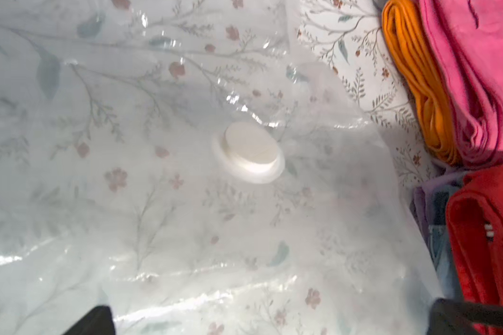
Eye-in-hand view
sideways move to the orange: 190 millimeters to the right
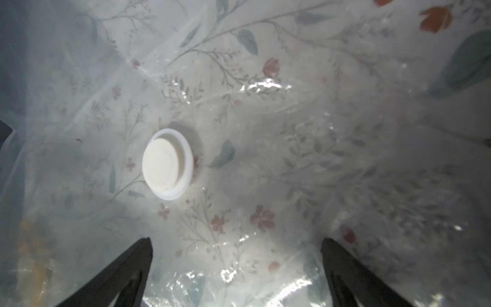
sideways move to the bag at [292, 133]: 33 millimeters to the right
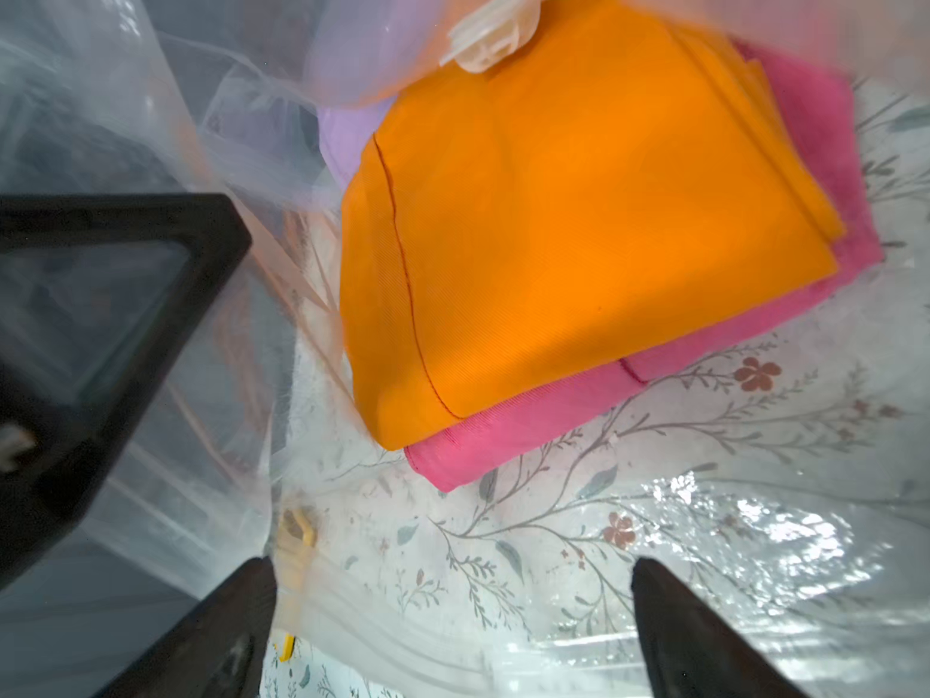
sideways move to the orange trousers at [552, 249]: 35 millimeters to the right
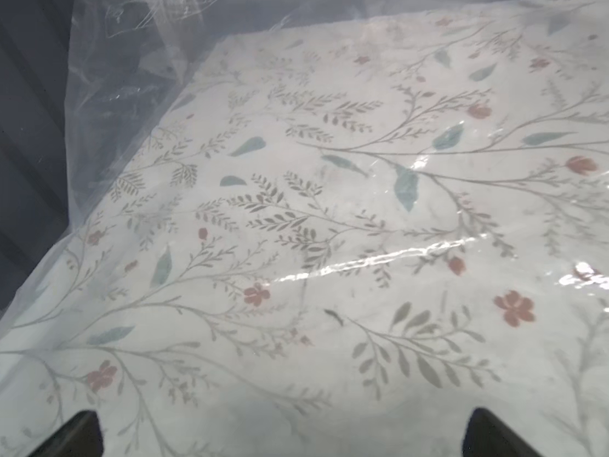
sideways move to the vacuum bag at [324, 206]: 29 millimeters to the right
